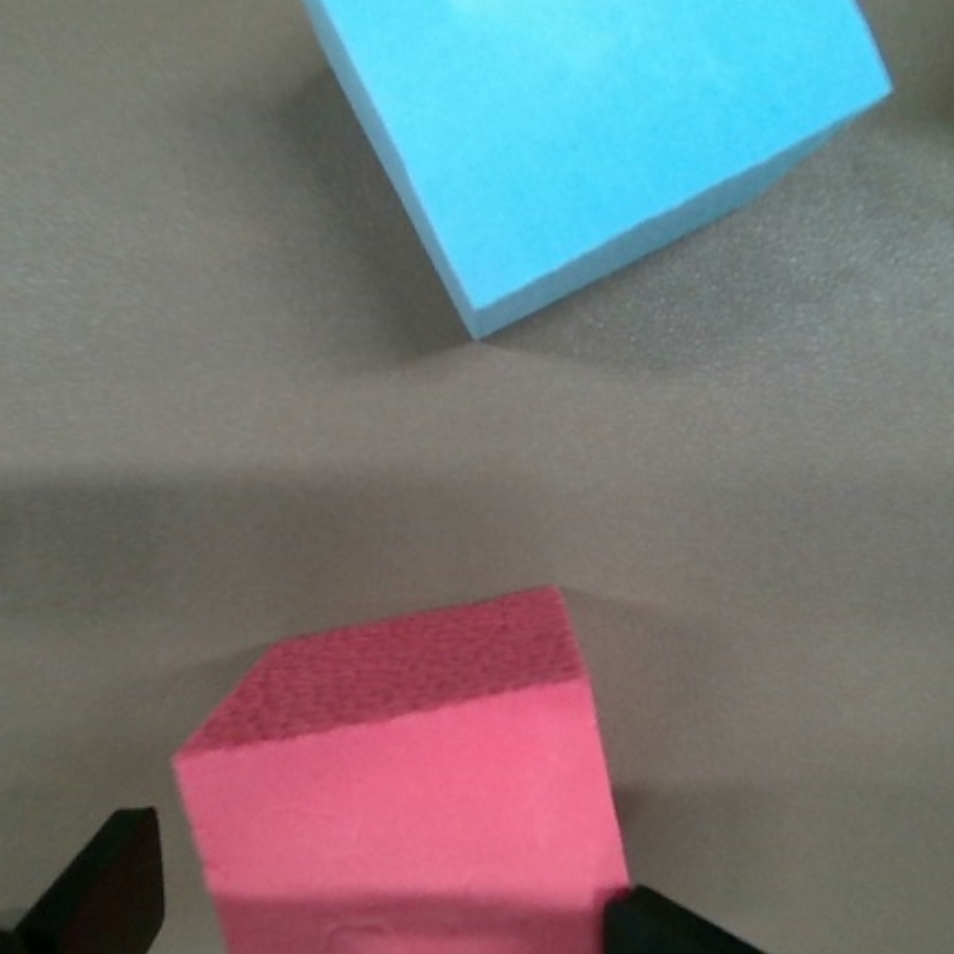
Suppose a light puff of air blows the pink block near column 396, row 791 slightly toward the camera's left. Do the pink block near column 396, row 791 and the blue block near column 555, row 132 end up further apart or closer together? Answer in JSON. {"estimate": "further apart"}
Which direction, right or left from the camera's perspective, does the blue block near column 555, row 132 travel if someone pushes it directly toward the pink block near column 396, row 791? Answer in JSON. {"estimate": "left"}
To crop the blue block near column 555, row 132 out of the photo while keeping the pink block near column 396, row 791, which edge should you trim from: top or bottom? Answer in JSON. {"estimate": "top"}
